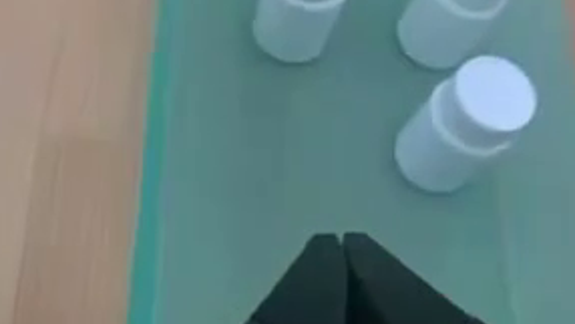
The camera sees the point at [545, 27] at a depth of 15 in.
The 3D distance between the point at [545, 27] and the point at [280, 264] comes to 8 in.
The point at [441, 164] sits 12 in from the camera.
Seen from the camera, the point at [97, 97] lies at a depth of 12 in.
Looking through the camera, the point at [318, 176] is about 12 in away.
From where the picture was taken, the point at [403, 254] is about 12 in away.
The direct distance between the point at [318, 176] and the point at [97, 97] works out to 4 in.
